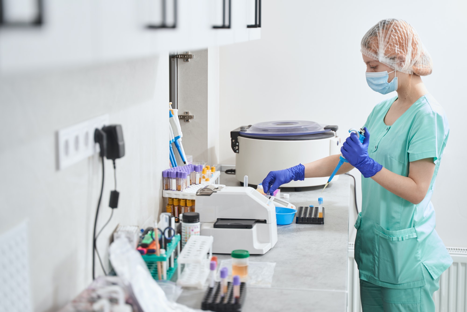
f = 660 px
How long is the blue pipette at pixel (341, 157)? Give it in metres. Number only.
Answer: 0.22
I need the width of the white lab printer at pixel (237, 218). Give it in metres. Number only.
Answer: 0.20
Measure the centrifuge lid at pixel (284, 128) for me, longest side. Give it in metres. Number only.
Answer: 0.33
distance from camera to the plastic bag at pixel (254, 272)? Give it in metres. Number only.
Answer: 1.66
